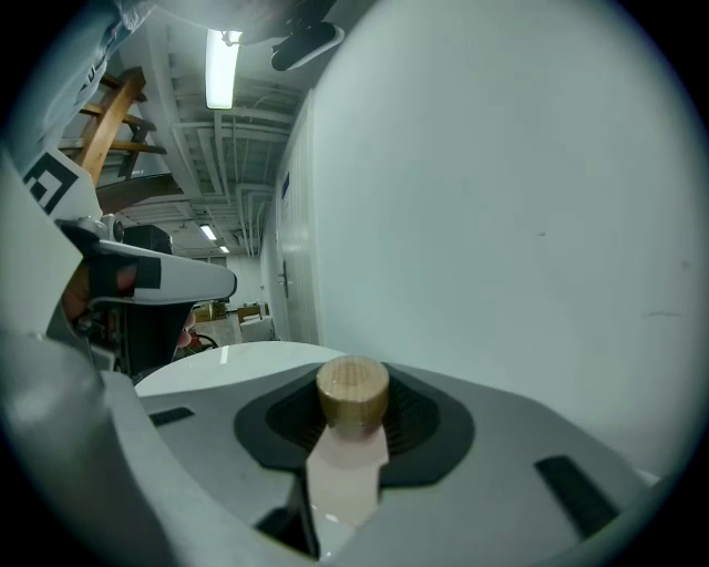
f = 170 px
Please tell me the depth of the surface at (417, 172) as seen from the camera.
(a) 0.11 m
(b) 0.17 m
b

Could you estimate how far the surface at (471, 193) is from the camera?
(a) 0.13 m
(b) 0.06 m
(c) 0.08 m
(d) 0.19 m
a

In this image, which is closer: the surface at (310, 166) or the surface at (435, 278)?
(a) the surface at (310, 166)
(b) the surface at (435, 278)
b

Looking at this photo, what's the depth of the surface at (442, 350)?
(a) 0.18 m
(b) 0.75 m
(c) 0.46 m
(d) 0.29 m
a

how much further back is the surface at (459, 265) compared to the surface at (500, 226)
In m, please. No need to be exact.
0.04 m.

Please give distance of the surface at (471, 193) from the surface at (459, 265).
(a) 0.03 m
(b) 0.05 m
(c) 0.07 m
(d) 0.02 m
c

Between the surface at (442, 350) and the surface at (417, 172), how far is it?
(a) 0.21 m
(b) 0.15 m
a

